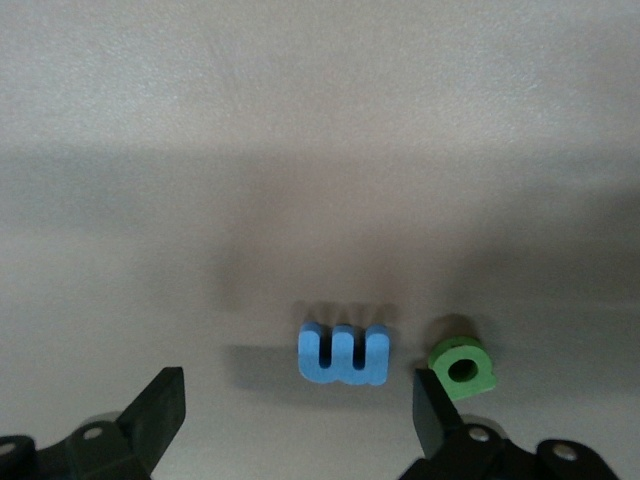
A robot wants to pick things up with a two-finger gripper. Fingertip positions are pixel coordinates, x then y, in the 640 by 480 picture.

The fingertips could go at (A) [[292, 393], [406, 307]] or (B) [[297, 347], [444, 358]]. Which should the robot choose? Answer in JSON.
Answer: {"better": "A", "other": "blocked"}

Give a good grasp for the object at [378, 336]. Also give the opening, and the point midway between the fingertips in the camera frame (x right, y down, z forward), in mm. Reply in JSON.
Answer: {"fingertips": [[342, 292], [347, 406]], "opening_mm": 54, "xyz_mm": [9, 45, 162]}

